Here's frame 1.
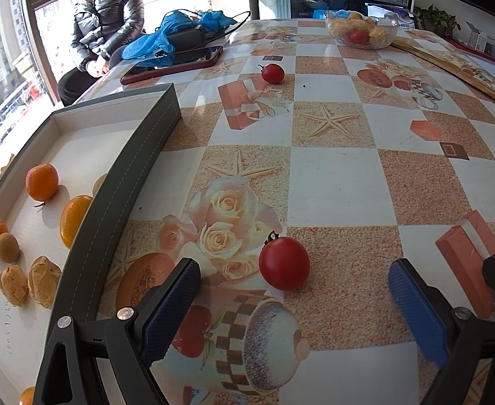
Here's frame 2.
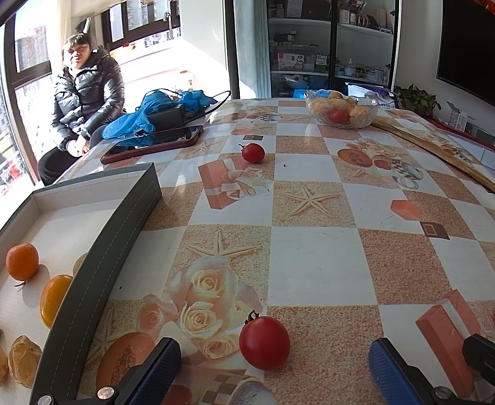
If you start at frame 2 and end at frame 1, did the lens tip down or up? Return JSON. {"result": "down"}
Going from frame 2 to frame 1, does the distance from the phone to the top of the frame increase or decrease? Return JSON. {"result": "decrease"}
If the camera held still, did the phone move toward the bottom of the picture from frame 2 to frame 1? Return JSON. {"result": "no"}
